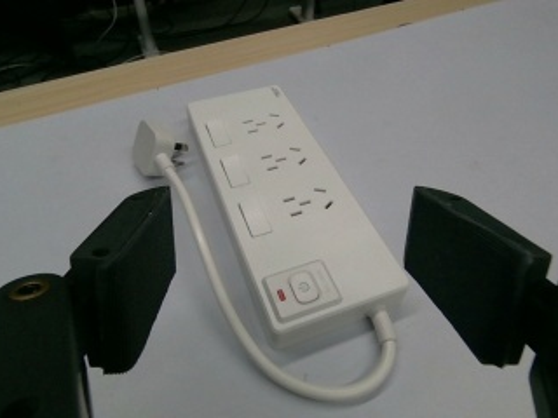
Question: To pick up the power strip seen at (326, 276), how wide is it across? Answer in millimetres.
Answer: 83 mm.

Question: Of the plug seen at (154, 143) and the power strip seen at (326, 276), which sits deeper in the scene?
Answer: The plug.

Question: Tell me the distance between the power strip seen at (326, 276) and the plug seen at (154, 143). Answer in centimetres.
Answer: 15.9 cm.

